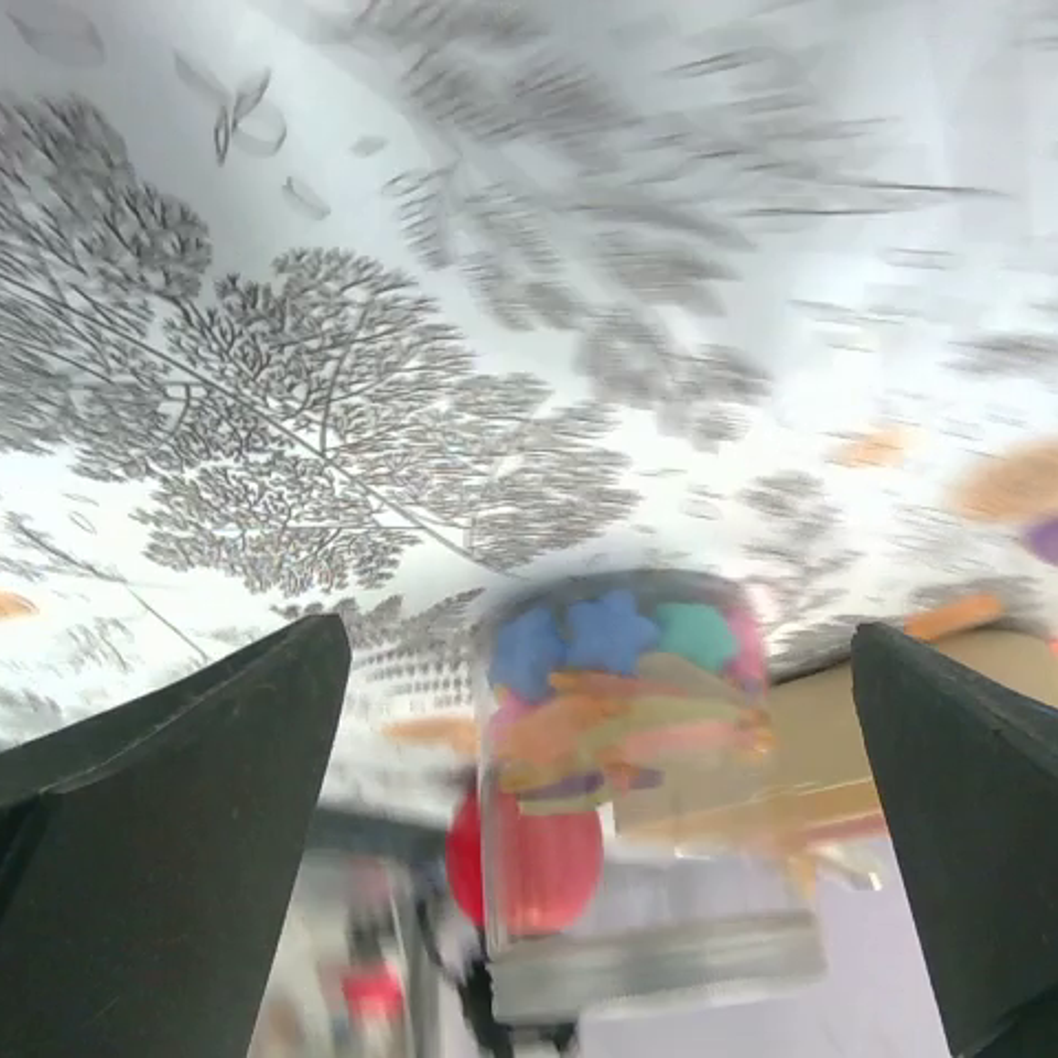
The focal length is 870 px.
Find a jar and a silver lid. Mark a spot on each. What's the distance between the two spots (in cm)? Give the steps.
Jar: pixel (624, 682), depth: about 22.1 cm
Silver lid: pixel (549, 979), depth: about 20.9 cm
Gap in the image plane: about 7.3 cm
Depth gap = 22.1 - 20.9 = 1.2 cm
Distance = sqrt(gap in the image plane^2 + depth gap^2) = sqrt(7.3^2 + 1.2^2) = 7.4 cm
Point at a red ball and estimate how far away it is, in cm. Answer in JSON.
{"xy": [549, 854], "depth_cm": 21.7}
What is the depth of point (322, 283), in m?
0.121
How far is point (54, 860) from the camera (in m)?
0.072
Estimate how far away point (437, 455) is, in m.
0.164
